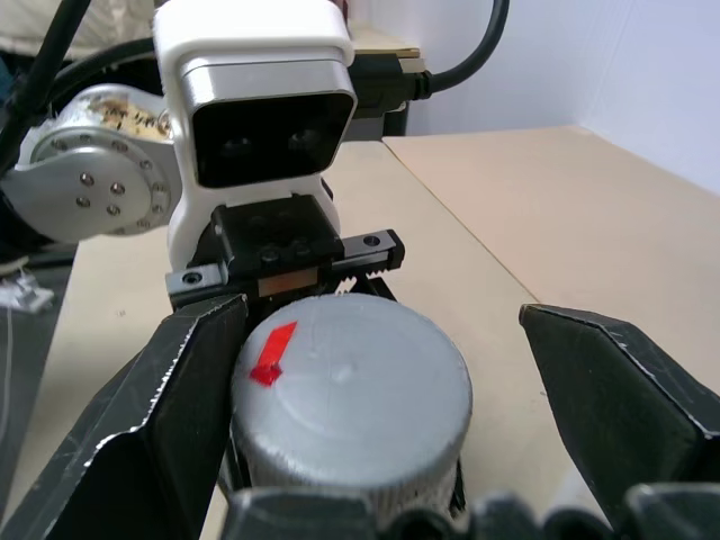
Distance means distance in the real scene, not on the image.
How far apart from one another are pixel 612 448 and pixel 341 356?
0.049m

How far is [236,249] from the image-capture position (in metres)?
0.129

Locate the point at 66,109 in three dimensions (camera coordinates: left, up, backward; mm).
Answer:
(115, 64, -175)

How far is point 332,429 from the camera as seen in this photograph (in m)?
0.077

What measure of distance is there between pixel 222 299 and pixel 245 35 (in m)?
0.058

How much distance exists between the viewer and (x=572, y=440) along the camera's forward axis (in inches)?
3.20

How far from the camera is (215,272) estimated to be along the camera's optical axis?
13.2 cm

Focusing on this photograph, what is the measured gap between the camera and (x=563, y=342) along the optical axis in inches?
3.34

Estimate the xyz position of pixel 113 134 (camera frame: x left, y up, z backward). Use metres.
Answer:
(0.096, 0.054, -0.175)

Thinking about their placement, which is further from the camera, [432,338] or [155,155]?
[155,155]

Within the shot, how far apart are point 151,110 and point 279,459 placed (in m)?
0.168

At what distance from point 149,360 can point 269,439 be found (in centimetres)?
2.5

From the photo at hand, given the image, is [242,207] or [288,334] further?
[242,207]

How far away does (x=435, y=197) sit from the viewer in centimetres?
54.1

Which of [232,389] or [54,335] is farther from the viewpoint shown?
[54,335]

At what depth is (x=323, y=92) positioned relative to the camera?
0.102 metres

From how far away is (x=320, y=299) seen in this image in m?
0.106

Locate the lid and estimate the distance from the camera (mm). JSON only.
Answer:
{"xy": [351, 388], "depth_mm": 83}
